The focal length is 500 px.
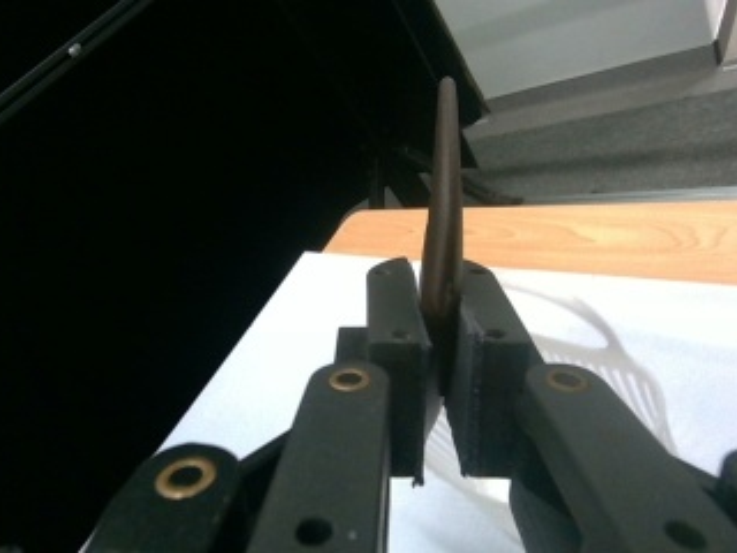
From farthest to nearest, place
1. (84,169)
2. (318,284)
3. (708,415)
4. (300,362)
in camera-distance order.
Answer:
(84,169) > (318,284) > (300,362) > (708,415)

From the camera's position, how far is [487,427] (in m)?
0.079

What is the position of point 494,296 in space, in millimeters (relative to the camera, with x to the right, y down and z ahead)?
(23, 4, 91)

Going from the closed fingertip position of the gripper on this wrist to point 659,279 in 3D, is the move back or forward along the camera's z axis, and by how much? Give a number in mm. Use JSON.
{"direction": "forward", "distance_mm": 244}

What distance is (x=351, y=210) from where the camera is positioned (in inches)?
62.61

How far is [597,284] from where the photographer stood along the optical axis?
384 mm

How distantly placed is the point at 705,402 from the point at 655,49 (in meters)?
1.611

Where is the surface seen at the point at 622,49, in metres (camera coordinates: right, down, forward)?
(0.813, -0.725, 1.570)

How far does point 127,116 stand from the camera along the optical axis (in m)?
1.098

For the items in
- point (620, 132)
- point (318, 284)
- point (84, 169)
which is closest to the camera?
point (318, 284)

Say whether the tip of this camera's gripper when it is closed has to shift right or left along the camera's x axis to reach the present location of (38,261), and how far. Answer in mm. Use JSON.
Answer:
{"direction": "left", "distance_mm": 677}

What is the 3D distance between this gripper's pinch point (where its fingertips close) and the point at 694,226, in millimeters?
377

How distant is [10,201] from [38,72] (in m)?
0.258

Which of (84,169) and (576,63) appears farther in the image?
(576,63)

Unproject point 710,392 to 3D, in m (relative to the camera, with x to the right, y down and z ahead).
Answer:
(0.202, 0.069, 0.289)

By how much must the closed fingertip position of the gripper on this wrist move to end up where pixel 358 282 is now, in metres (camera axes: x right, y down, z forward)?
(-0.023, 0.000, 0.462)

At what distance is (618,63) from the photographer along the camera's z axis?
1.611m

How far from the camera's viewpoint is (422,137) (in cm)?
154.6

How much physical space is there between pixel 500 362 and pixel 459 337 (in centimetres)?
1.3

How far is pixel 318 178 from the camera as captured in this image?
148.2cm

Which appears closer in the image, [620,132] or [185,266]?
[185,266]

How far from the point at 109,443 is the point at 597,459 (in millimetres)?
1308

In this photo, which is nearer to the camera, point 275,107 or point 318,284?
point 318,284

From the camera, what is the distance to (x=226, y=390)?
1.898 ft

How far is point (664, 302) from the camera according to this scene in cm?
34.3

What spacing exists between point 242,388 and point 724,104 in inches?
56.29
